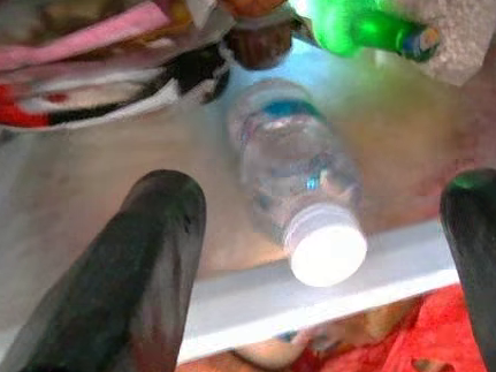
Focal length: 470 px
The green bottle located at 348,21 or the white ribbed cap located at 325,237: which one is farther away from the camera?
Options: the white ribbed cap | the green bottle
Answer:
the green bottle
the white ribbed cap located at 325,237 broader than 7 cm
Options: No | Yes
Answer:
No
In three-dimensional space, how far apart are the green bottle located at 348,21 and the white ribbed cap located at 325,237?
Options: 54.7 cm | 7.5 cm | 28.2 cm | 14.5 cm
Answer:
28.2 cm
